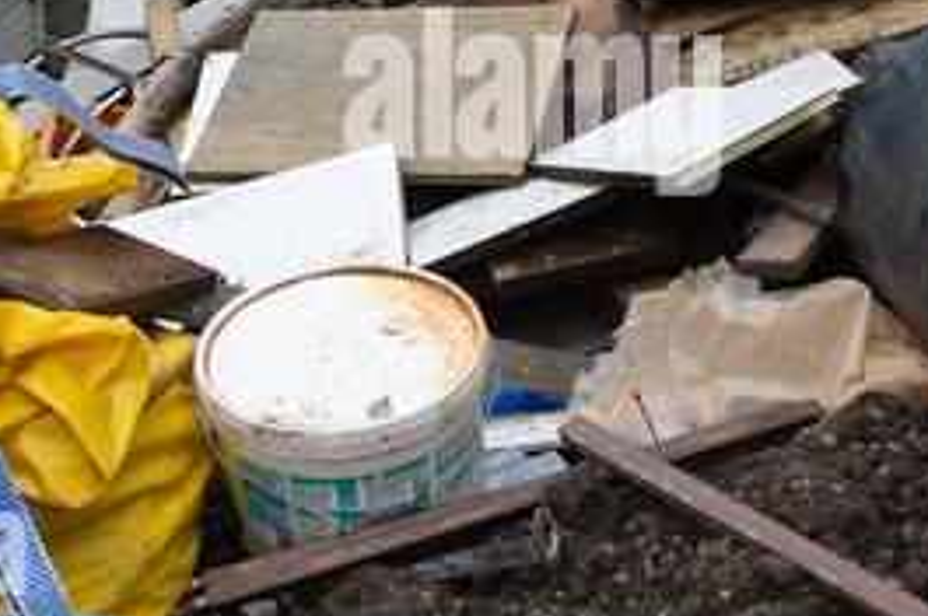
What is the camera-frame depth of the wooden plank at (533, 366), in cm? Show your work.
Opposite edges: (492, 347), (586, 364)
Real span across the view ≈ 18.9 cm
Span in pixels = √((586 − 492)² + (364 − 347)²) = 96 px
Focal length ≈ 1860 px
Distance = focal length × real span / span in pixels = 1860 × 18.9 / 96 = 366.2 cm
